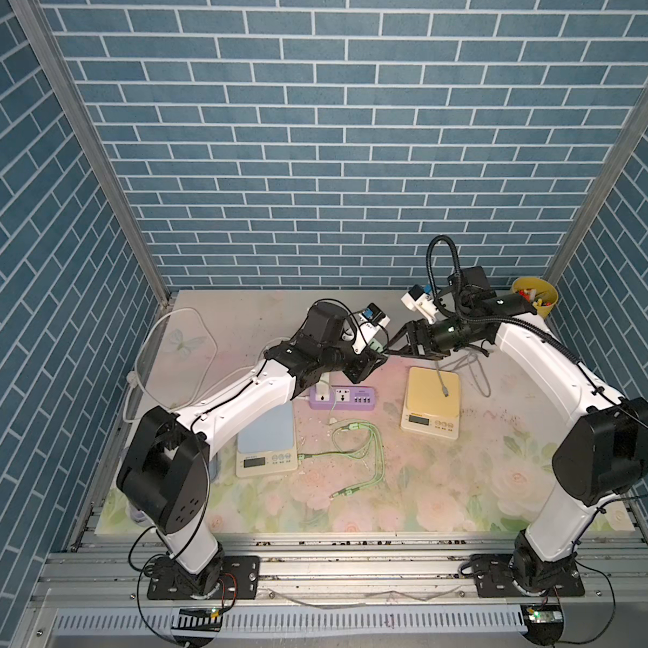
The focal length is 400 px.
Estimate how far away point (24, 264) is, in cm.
71.5
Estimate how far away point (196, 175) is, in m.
0.970
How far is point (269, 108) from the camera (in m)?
0.850
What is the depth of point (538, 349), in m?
0.556
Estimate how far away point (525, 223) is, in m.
1.079
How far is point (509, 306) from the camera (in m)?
0.620
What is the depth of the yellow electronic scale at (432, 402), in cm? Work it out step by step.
Endpoints: (405, 398), (460, 405)
True size ≈ 13.2 cm
Apparent size = √((460 − 405)² + (405 − 398)²) = 55 px
Distance = focal length × true size / apparent size = 400 × 13.2 / 55 = 96.0 cm
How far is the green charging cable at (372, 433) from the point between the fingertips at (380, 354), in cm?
21.4
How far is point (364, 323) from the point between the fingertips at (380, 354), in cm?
13.4
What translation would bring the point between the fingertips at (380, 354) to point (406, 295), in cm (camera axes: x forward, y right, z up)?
-3.8, 4.8, 12.2
